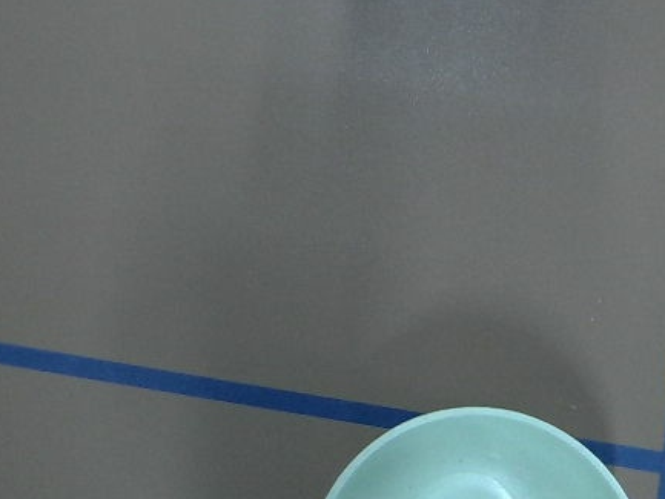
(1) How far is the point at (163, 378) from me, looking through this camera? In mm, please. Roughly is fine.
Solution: 352 mm
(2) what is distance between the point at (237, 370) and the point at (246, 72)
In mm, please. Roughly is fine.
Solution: 147 mm
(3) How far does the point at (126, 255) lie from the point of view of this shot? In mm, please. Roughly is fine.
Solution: 356 mm
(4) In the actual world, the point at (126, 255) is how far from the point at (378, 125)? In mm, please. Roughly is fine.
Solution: 139 mm
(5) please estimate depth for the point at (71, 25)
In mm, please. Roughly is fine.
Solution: 362 mm
